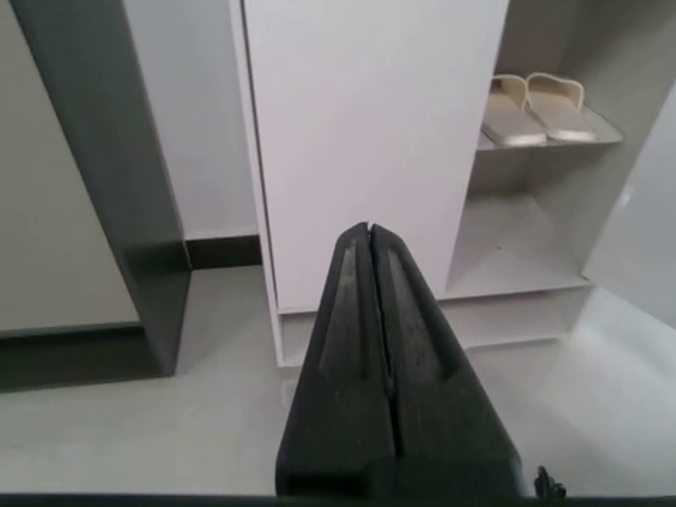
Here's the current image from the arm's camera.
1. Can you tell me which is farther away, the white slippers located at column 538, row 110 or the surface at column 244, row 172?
The surface at column 244, row 172.
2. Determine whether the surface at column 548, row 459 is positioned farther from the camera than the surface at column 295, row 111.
Yep.
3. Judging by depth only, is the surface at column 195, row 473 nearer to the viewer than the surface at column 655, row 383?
Yep.
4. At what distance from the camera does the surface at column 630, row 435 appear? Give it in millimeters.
690 mm.
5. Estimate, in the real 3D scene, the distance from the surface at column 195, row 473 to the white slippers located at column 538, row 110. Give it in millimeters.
690 mm.
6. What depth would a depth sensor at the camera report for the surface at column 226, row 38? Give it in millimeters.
672 mm.
